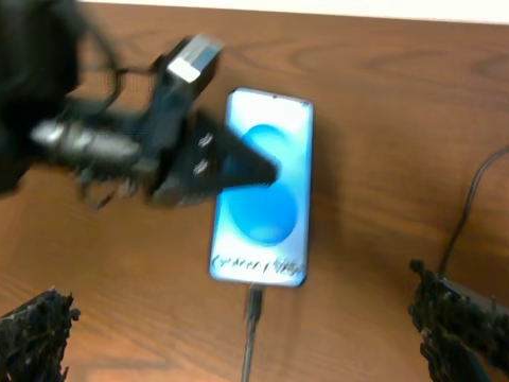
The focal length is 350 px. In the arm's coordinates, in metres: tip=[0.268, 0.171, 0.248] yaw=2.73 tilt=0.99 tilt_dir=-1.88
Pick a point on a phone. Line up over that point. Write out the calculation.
Phone: at (260, 237)
Where the gripper would land: (272, 377)
Gap right in the image ~ 0.001 m
Gap up in the image ~ 0.082 m
Image right, in the arm's axes = (cos(yaw), sin(yaw)) = (cos(2.73), sin(2.73)) = (-0.916, 0.400)
Image up, in the arm's axes = (-sin(yaw), cos(yaw)) = (-0.400, -0.916)
Move = gap right * image right + gap up * image up = 0.001 * (-0.916, 0.400) + 0.082 * (-0.400, -0.916) = (-0.034, -0.075) m
New position = tip + move = (0.268, 0.171) + (-0.034, -0.075) = (0.234, 0.096) m
Length of the move = sqrt((-0.034)**2 + (-0.075)**2) = 0.082 m
Lined up before the move (within 0.02 m)? 0.082 >= 0.02, so no
